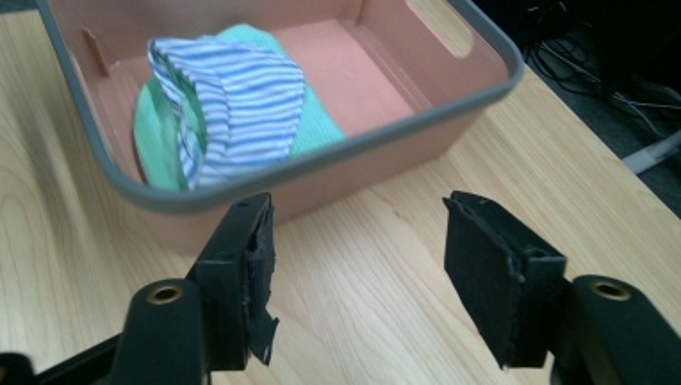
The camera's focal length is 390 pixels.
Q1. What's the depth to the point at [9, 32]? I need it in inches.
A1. 11.4 in

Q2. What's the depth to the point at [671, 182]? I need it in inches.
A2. 55.6 in

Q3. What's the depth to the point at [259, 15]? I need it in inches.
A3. 13.1 in

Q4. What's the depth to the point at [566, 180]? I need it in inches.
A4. 13.8 in

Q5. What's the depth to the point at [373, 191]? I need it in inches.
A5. 11.6 in

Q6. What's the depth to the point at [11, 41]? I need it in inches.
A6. 11.3 in

